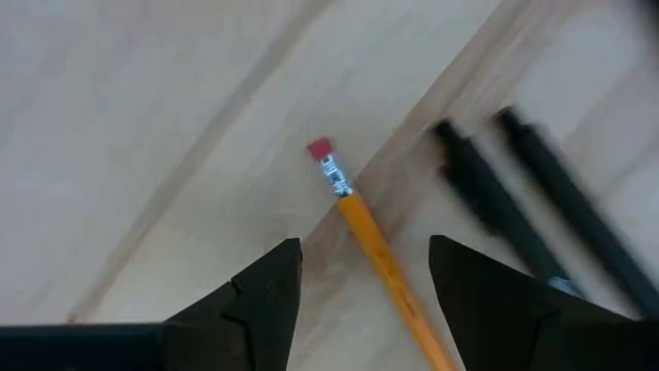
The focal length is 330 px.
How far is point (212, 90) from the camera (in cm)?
10.2
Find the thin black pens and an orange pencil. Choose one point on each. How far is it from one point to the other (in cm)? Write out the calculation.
Thin black pens: pixel (494, 207), depth: about 10.7 cm
Orange pencil: pixel (376, 242), depth: about 10.8 cm
Difference across the image: about 4.0 cm
Depth difference = 10.8 - 10.7 = 0.1 cm
Total distance = sqrt(difference across the image^2 + depth difference^2) = sqrt(4.0^2 + 0.1^2) = 4.0 cm
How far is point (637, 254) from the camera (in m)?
0.12
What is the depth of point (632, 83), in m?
0.11
